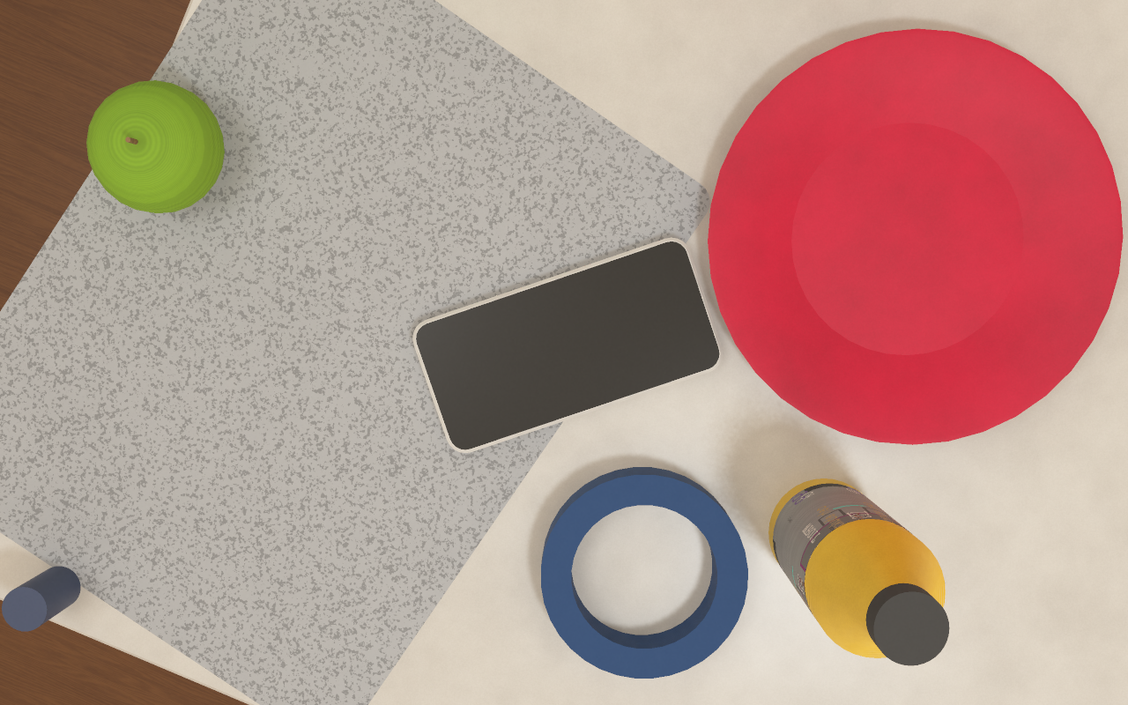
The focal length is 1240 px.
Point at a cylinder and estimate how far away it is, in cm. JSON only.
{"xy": [40, 598], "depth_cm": 62.8}
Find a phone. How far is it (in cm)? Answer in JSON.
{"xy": [567, 345], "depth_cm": 65.1}
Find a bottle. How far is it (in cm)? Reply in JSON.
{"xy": [860, 573], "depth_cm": 52.3}
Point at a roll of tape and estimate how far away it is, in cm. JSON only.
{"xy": [675, 641], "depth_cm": 64.8}
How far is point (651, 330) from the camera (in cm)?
65.0
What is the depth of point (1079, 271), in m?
0.640
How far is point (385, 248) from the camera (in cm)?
65.6
